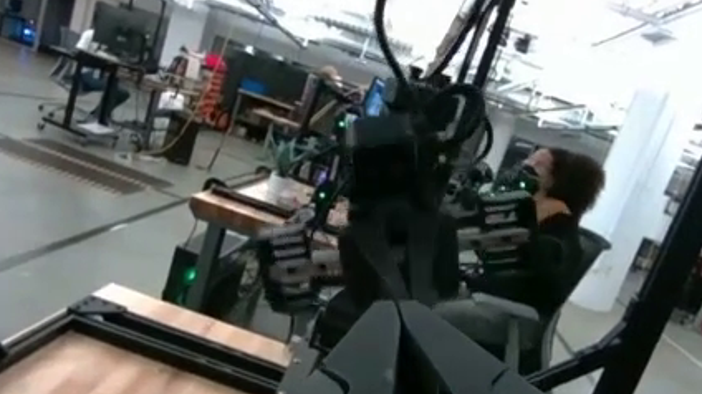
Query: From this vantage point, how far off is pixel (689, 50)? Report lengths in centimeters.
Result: 457.4
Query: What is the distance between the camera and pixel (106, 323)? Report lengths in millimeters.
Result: 757
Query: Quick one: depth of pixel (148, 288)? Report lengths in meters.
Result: 2.945
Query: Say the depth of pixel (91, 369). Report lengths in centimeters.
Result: 66.9
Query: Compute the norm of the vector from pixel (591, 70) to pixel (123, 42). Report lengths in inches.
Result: 177.2
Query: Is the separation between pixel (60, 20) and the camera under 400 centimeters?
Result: no
